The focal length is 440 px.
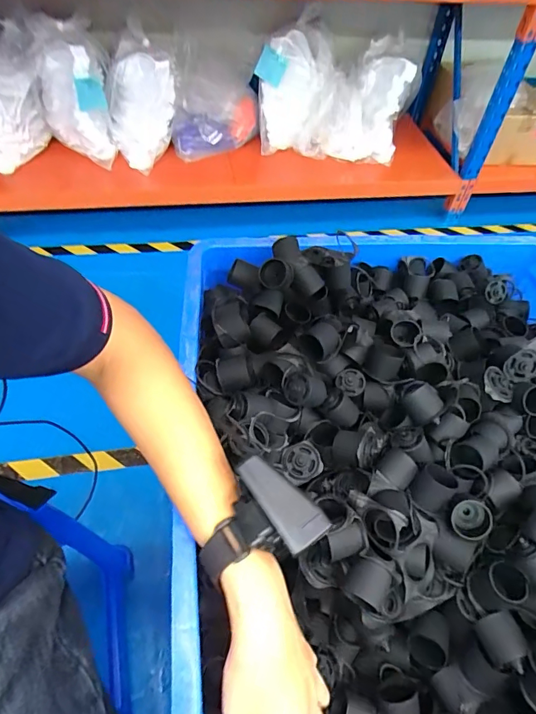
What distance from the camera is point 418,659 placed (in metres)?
0.36

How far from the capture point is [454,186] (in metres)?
1.62

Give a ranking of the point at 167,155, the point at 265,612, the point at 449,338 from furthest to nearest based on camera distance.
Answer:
the point at 167,155 > the point at 449,338 > the point at 265,612

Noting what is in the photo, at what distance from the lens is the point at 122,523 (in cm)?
98.7

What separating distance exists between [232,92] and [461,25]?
837 millimetres

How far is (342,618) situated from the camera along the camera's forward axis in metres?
0.40

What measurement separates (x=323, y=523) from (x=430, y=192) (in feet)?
5.39

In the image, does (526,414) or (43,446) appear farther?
(43,446)

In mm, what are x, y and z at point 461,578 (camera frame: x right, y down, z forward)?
(161, 185, 368)

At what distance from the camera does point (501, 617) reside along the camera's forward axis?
334mm

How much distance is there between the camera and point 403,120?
1.72 m

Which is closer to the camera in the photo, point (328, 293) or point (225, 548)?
point (225, 548)

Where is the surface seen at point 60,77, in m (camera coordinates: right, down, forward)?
(-0.669, -0.901, 1.424)

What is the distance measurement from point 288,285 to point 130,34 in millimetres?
1434

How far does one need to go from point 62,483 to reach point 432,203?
1.59m

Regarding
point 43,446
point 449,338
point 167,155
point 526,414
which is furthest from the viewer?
point 167,155

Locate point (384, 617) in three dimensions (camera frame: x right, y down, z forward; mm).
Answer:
(92, 206, 349)

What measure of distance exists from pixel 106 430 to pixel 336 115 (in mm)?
1361

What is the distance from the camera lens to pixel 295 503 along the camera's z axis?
0.29 metres

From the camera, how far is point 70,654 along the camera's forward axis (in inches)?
14.31

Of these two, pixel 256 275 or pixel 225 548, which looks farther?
pixel 256 275

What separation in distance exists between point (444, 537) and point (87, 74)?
1663 millimetres

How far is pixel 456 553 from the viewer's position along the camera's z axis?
36.0 cm
